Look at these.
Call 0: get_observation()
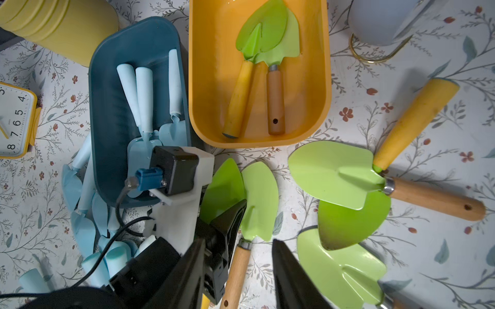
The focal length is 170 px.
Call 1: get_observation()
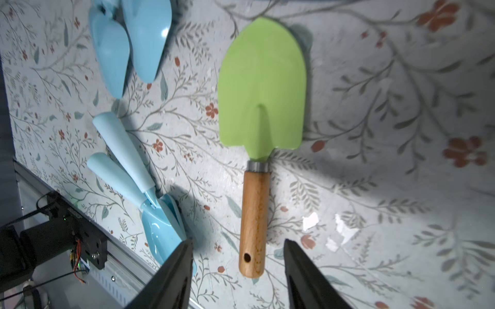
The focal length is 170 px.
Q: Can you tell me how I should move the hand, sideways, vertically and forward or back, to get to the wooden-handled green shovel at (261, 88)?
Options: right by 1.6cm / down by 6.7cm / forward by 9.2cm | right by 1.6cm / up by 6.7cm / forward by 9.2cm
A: right by 1.6cm / up by 6.7cm / forward by 9.2cm
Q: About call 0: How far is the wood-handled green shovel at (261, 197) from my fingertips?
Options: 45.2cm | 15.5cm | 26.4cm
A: 15.5cm
